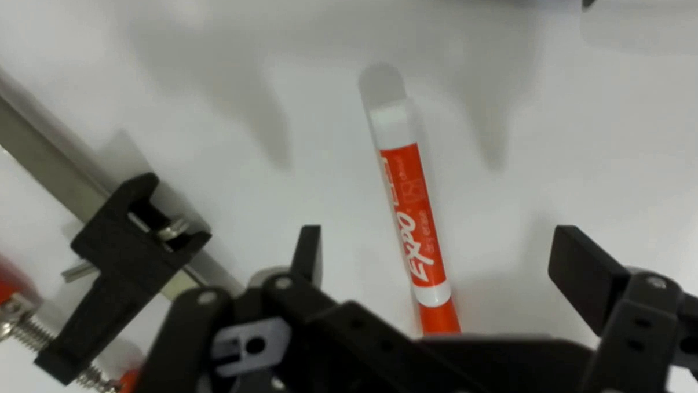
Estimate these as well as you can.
Which one is farther, camera-wise: the point at (131, 241) or the point at (646, 373)?
[A] the point at (646, 373) [B] the point at (131, 241)
B
Quick one: depth of the marker located at (415, 210)?
[A] 17.7 cm [B] 34.0 cm
A
Estimate how far the marker located at (415, 210) lies from the point at (646, 373) in the physical scene.
[A] 5.6 cm [B] 2.9 cm [C] 10.9 cm
C
How far from the camera would you say the nearby clamp located at (134, 247) is?
[A] 31.9 cm [B] 17.6 cm [C] 9.7 cm
B
